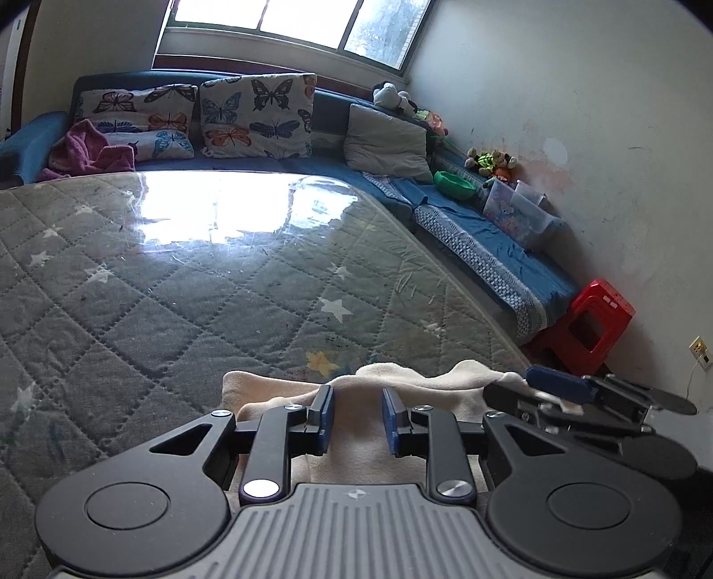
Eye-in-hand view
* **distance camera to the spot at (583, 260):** 1.53 m
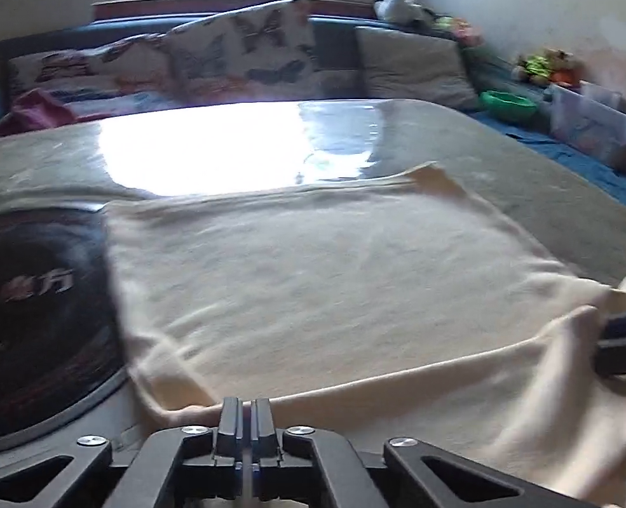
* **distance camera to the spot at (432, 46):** 2.12 m
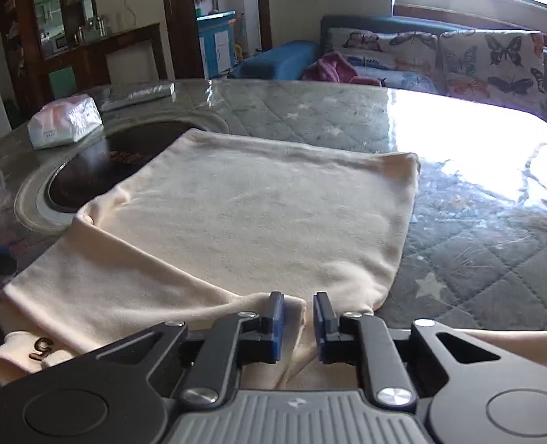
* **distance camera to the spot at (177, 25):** 2.06 m
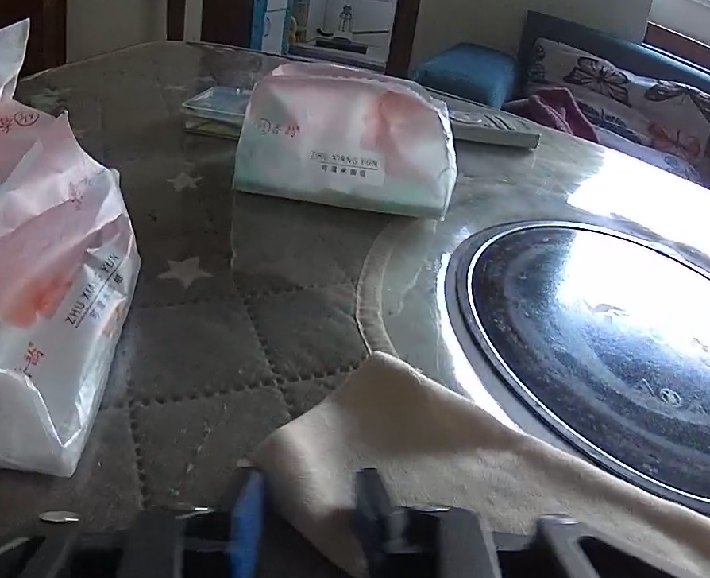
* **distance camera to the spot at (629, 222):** 0.40 m
